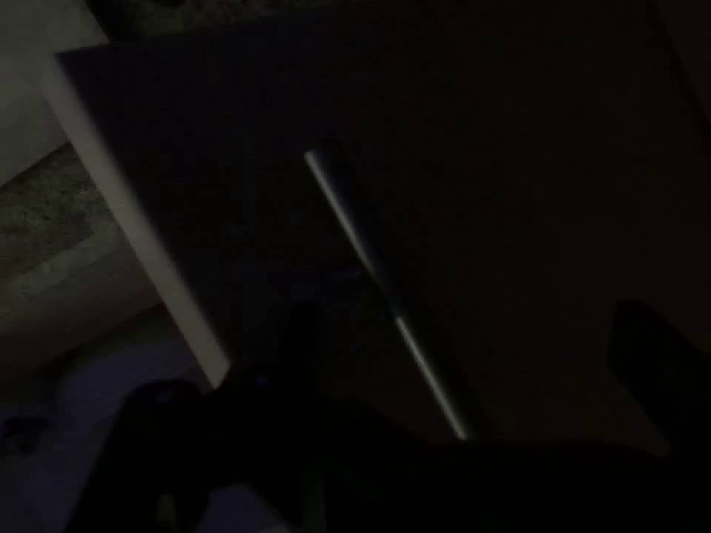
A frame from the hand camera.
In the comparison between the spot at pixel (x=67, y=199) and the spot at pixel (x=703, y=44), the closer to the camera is the spot at pixel (x=703, y=44).
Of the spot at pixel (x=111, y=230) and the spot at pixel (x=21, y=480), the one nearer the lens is the spot at pixel (x=21, y=480).
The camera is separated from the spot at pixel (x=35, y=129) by 785 millimeters.
